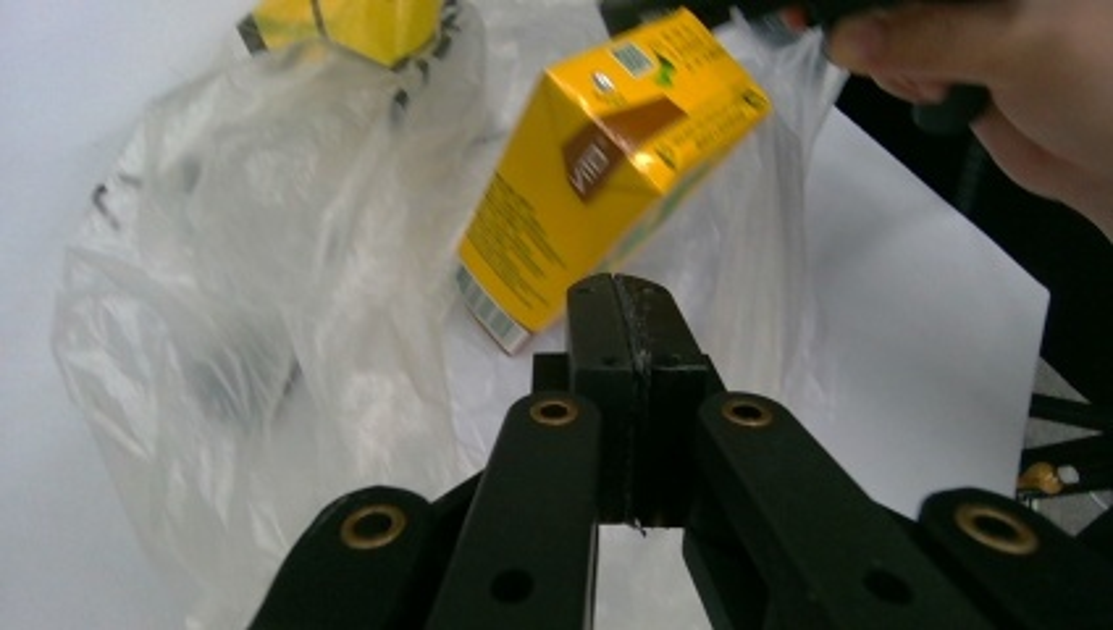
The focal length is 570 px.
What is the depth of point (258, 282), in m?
0.190
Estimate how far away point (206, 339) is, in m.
0.182
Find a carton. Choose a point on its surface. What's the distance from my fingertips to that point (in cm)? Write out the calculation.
Where the fingertips would meet: pixel (607, 325), depth ≈ 11.2 cm
Carton: pixel (644, 108), depth ≈ 13.9 cm
Ahead = object depth - fingertip depth = 13.9 - 11.2 = 2.7 cm
Right of the fingertips ≈ 1.1 cm
Down from the fingertips ≈ -5.2 cm
Distance = √(ahead² + right² + down²) = √(2.7² + 1.1² + (-5.2)²) = 6.0 cm
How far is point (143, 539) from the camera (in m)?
0.157
